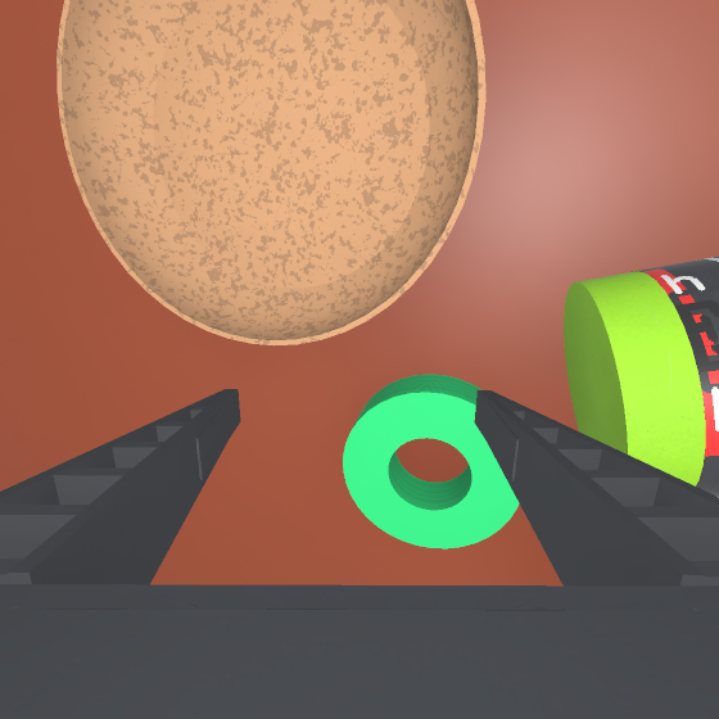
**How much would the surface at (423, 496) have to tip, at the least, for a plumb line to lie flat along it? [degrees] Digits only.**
0

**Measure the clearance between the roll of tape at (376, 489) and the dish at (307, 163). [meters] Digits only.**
0.032

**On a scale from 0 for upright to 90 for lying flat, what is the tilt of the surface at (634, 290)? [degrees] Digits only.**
21

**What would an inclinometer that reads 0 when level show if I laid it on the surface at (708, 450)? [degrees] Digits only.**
9

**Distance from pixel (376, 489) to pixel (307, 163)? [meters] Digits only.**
0.126

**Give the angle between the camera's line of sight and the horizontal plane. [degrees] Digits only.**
67

